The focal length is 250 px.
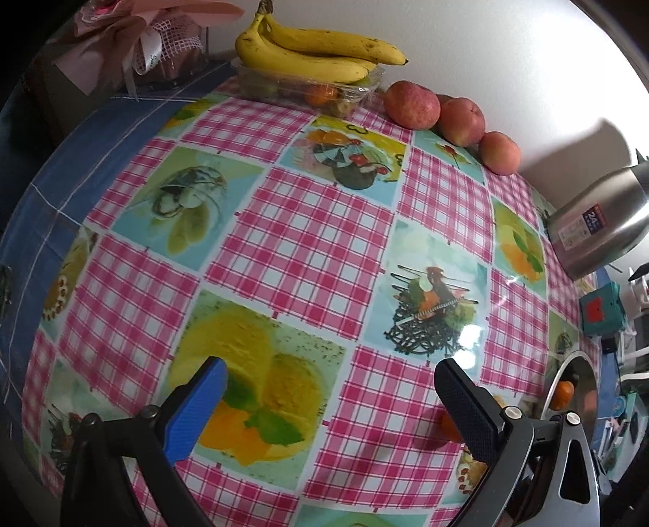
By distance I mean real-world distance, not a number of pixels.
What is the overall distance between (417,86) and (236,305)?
334 millimetres

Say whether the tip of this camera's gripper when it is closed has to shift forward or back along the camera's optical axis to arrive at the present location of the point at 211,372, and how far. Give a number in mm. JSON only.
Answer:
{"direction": "back", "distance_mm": 37}

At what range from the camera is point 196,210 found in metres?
0.18

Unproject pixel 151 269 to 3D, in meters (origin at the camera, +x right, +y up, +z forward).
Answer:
(-0.141, 0.013, 0.161)

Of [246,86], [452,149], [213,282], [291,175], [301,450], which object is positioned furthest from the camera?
[452,149]

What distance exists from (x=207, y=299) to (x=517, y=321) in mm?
299

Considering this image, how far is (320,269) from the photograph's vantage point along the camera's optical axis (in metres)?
0.19

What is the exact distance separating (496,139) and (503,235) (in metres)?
0.16

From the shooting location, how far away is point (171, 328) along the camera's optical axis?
152 millimetres

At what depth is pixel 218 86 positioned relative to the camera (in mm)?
254

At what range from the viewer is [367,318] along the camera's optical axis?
18.4 centimetres

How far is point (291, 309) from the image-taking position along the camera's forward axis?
17.5cm

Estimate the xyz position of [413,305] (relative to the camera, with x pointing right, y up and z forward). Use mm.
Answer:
(69, -16, 195)

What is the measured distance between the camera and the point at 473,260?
0.736 feet

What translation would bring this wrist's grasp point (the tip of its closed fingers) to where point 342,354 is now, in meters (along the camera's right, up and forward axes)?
(0.010, -0.014, 0.041)

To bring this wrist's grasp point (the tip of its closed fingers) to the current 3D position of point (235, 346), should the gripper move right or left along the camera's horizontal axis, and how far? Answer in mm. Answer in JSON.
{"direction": "left", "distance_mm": 63}

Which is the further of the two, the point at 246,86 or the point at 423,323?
the point at 246,86

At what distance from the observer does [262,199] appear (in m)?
0.20

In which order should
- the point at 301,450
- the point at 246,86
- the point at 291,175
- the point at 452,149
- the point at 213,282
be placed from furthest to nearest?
the point at 452,149, the point at 246,86, the point at 291,175, the point at 213,282, the point at 301,450

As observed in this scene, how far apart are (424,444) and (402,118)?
36.2 cm

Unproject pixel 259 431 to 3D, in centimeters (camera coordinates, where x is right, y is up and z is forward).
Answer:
(-4.6, -9.8, 14.3)

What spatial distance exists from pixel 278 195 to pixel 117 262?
156mm

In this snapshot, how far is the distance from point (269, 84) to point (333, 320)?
0.939 ft

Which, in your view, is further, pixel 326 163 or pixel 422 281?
pixel 326 163

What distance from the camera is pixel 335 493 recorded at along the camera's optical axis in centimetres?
13.4

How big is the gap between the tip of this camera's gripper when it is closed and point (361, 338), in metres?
0.05

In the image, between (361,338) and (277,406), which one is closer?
(277,406)
